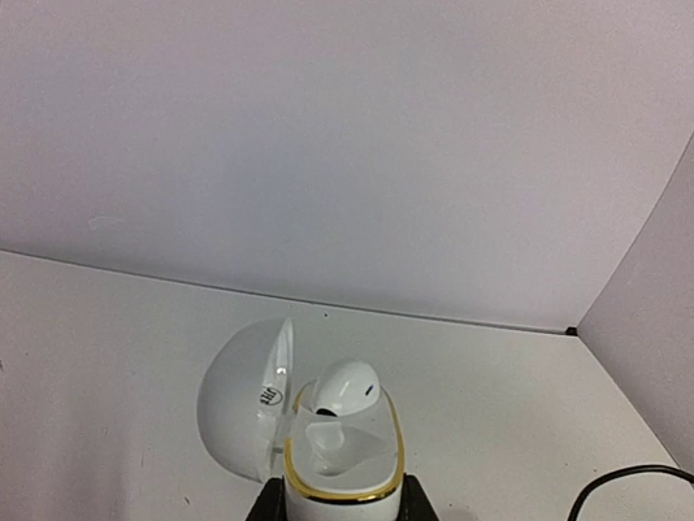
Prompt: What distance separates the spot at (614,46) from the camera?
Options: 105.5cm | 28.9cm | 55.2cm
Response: 55.2cm

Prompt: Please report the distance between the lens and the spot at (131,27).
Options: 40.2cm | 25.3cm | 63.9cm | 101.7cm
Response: 40.2cm

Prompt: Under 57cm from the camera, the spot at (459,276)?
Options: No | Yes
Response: No

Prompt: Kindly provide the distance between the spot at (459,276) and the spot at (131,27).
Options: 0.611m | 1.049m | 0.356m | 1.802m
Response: 0.611m

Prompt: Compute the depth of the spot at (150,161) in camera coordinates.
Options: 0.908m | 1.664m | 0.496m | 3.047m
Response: 0.496m

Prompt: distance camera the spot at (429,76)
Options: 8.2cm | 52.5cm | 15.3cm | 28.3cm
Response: 52.5cm

